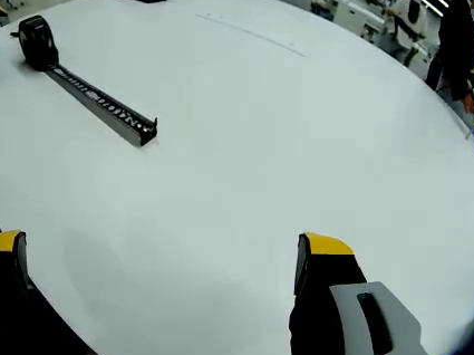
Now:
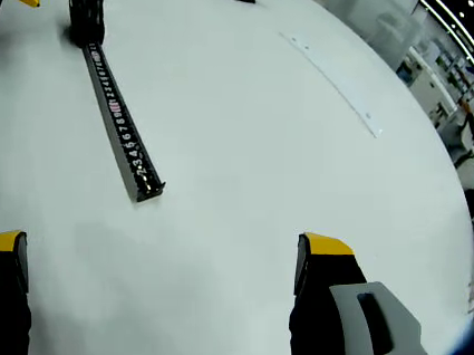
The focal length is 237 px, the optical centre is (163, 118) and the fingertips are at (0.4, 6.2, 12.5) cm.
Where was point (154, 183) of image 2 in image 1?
[147, 126]
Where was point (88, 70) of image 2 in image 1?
[57, 83]
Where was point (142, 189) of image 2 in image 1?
[141, 133]
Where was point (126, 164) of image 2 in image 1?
[120, 125]
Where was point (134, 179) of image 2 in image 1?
[132, 129]
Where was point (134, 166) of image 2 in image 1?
[127, 122]
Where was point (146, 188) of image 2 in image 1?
[144, 131]
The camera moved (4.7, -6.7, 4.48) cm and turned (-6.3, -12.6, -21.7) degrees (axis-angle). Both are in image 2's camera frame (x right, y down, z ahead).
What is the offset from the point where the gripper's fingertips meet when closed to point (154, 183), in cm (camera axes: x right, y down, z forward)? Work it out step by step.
Same point in image 1: (147, 126)
Lens distortion: small
Without the rotation = (147, 126) rotated by (6.3, 12.6, 21.7) degrees = (201, 104)
Shift in y = 104 - 183 = -79 px
Pixels from centre = 104 - 118 = -14 px
Depth = (focal length · move down - pixels from centre · move ahead) / shift = (237 · (-6.7) - (-14) · 4.48) / (-79) = (-1587.9 - (-62.72)) / (-79) = -1525.18 / (-79) = 19.3 cm
Right of the camera ≈ -0.7 cm
Down from the camera ≈ 5.5 cm
From the fingertips = (right, down, depth) - fingertips = (-0.7, 5.5, 19.3) - (0.4, 6.2, 12.5) = (-1.1, -0.7, 6.8) cm
Is that point where the fingertips would close? no
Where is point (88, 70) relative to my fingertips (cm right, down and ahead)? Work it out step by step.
Same point in image 1: (57, 83)
Lens distortion: too large to triangulate
Depth ≈ 28.1 cm
Right of the camera ≈ -9.3 cm
Down from the camera ≈ -5.9 cm
From the fingertips = (right, down, depth) - fingertips = (-9.3, -5.9, 28.1) - (0.4, 6.2, 12.5) = (-9.7, -12.1, 15.6) cm
Is that point where the fingertips would close? no
